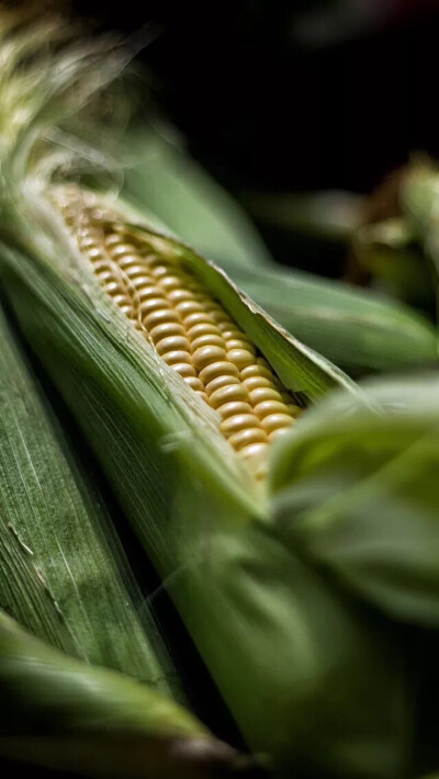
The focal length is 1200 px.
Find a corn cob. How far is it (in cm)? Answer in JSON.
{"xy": [183, 326], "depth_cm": 32.7}
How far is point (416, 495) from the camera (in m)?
0.256
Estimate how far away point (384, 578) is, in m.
0.258
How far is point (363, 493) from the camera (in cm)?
25.9
